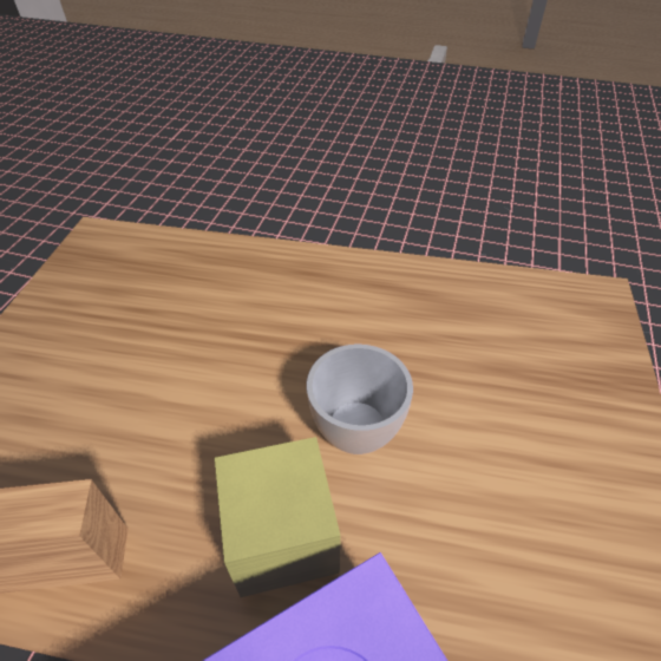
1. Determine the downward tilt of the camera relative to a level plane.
48°
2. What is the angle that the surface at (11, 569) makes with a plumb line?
0°
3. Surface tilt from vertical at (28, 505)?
90°
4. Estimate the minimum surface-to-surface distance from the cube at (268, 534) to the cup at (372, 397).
1.2 cm
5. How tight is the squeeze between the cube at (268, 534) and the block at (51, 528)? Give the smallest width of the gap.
4.7 cm
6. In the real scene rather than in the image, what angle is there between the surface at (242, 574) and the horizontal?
90°
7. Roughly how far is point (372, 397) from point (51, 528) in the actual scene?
15.9 cm
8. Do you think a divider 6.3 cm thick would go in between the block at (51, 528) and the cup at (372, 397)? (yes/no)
yes
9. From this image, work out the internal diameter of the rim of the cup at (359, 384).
4.5 cm
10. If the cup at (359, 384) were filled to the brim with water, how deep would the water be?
3.7 cm
